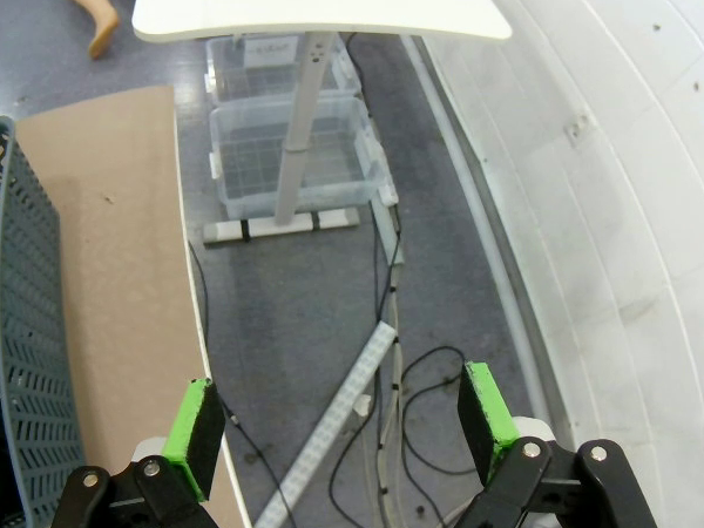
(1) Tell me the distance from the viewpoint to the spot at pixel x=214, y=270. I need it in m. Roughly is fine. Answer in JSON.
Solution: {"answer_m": 1.3}
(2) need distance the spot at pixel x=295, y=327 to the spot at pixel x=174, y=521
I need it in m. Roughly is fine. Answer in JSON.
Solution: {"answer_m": 1.2}
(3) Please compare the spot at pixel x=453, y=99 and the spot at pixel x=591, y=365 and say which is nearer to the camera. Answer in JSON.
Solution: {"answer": "spot at pixel x=591, y=365"}
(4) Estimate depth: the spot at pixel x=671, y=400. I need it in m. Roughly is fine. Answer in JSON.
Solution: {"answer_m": 0.8}
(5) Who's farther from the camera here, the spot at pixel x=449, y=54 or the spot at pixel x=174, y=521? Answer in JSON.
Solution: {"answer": "spot at pixel x=449, y=54"}
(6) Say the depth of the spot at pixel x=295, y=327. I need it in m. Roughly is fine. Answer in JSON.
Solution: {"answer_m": 1.3}
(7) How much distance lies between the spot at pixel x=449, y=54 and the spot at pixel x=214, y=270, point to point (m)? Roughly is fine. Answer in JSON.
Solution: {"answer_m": 1.2}
